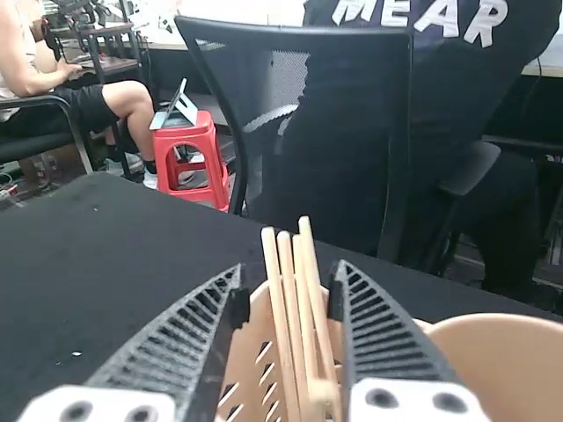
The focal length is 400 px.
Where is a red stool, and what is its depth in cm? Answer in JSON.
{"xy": [200, 136], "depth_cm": 154.6}
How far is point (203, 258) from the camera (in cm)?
42.1
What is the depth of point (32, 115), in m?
1.529
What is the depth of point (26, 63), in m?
1.404
